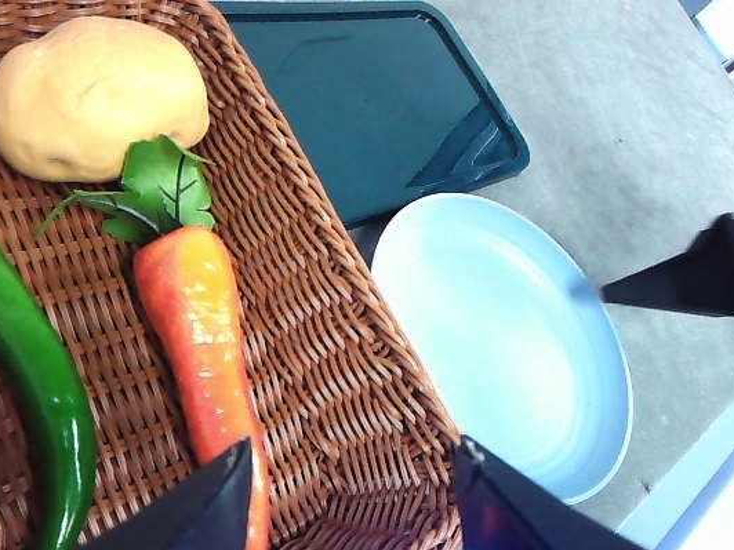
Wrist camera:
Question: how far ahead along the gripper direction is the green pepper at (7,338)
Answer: 9.3 centimetres forward.

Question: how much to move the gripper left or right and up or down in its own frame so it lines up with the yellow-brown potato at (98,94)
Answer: The in-plane displacement from the gripper axis to the yellow-brown potato at (98,94) amounts to 10.1 centimetres to the left and 7.3 centimetres up.

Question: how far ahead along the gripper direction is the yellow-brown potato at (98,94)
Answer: 15.1 centimetres forward.

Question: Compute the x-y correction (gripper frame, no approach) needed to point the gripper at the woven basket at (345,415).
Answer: The sideways and vertical offset from the gripper's axis to the woven basket at (345,415) is 0.5 centimetres to the left and 6.7 centimetres down.

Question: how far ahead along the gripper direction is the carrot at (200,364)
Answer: 11.7 centimetres forward.

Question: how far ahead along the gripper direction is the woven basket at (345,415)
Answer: 14.5 centimetres forward.

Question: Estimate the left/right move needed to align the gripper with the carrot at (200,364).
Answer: For the carrot at (200,364): 6.2 centimetres to the left.

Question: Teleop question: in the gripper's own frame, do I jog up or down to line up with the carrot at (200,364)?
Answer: In the gripper frame, pointing straight at the carrot at (200,364) requires the gripper to move down.

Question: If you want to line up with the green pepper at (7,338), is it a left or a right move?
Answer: Pretty sure it's left.

